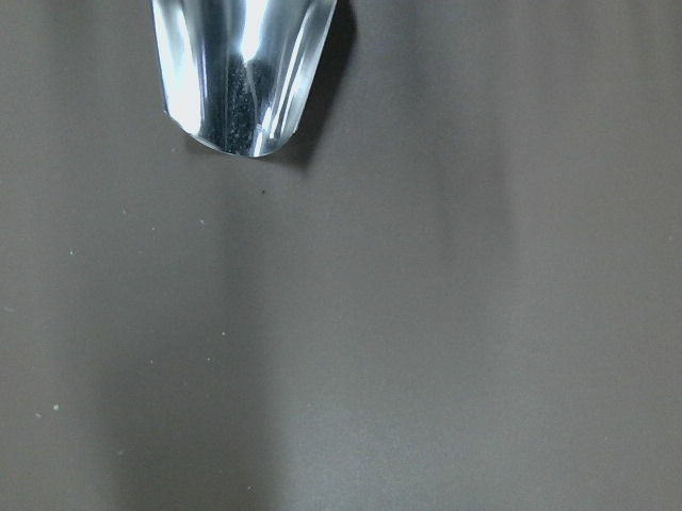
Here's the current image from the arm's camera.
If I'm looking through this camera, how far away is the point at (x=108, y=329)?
~290 millimetres

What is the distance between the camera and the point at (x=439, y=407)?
~294 millimetres

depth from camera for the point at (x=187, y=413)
~293 millimetres

